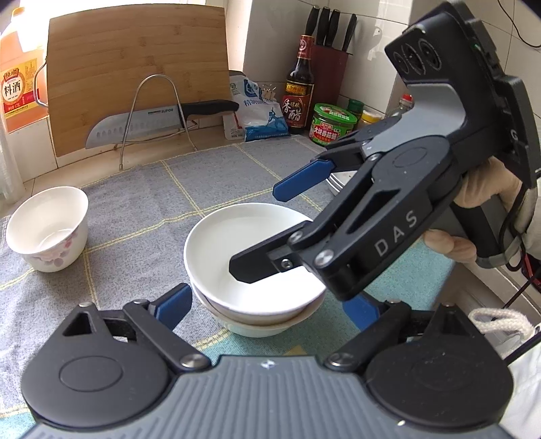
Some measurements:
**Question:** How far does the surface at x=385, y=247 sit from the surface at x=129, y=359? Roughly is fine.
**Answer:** Roughly 9 centimeters.

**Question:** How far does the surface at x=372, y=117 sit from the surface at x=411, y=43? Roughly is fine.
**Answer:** Roughly 48 centimeters.

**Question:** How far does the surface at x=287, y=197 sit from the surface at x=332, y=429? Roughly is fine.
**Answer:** Roughly 18 centimeters.

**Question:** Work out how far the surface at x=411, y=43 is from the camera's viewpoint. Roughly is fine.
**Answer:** It's roughly 9 centimeters from the lens.

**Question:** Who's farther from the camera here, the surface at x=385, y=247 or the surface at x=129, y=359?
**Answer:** I'd go with the surface at x=385, y=247.

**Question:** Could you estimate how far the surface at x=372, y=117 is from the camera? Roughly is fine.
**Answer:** That's 51 centimeters.

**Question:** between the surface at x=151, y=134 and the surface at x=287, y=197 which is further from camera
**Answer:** The surface at x=151, y=134 lies farther out.

